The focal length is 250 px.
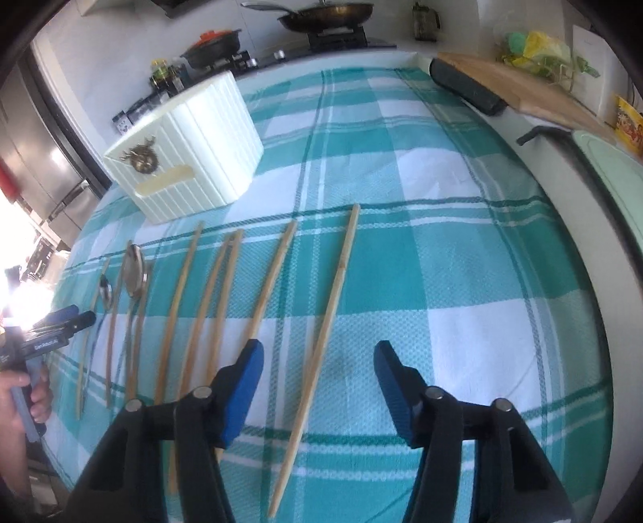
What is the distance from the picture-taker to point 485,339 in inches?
4.91

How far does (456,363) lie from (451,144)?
23.8 cm

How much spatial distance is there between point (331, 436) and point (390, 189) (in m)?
0.197

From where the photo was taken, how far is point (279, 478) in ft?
0.363

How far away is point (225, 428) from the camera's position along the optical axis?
60mm

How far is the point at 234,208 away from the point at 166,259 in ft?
0.303

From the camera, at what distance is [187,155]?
18.8cm

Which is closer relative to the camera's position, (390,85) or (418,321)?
(418,321)

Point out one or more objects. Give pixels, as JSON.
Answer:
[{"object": "pale green tray", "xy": [611, 169]}, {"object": "wooden cutting board", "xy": [518, 84]}, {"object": "red-lidded pot", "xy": [212, 40]}, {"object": "pan", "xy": [321, 14]}]

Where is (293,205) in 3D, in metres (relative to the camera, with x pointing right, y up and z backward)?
(-0.022, 0.068, -0.221)

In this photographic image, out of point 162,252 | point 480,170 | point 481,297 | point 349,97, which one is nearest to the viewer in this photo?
point 481,297

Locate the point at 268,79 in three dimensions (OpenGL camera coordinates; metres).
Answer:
(-0.124, 0.502, -0.463)

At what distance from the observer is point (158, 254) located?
0.787ft

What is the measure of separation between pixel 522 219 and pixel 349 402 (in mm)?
205

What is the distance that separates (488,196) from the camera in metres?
0.177

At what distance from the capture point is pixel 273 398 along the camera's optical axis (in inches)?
5.47

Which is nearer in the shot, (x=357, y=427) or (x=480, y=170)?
(x=357, y=427)

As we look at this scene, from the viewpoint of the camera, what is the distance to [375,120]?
10.92 inches
